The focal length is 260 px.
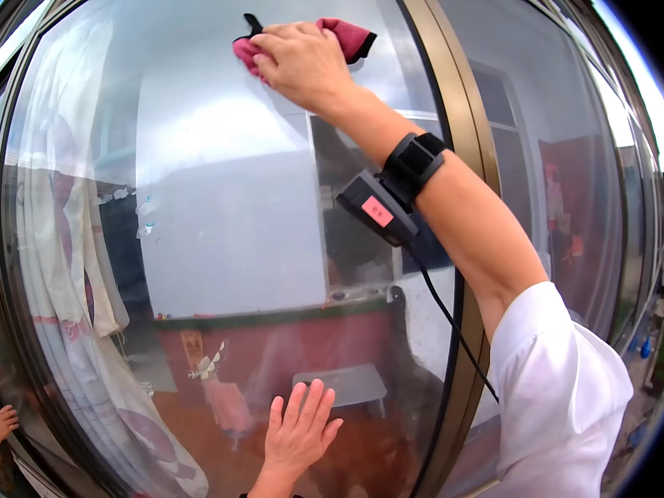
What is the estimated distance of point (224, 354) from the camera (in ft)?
0.865

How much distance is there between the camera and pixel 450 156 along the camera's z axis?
17.9cm

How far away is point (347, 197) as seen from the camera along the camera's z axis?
19.6 cm

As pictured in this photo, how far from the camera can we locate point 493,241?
16.3cm

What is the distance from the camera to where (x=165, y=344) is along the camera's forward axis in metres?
1.722

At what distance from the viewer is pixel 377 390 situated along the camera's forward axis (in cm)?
136.5

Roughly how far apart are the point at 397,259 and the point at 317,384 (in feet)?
5.027

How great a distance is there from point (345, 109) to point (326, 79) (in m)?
0.040

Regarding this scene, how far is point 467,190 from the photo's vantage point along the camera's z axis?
0.170m

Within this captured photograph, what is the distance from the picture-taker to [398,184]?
0.652 ft

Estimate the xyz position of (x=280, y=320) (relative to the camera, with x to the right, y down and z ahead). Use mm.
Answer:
(-284, 406, 1392)

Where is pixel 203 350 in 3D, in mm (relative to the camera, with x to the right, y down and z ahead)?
(-872, 711, 1504)

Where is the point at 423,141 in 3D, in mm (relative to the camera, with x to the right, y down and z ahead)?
(73, -82, 177)

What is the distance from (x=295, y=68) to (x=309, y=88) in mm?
25

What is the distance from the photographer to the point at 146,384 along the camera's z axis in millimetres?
251
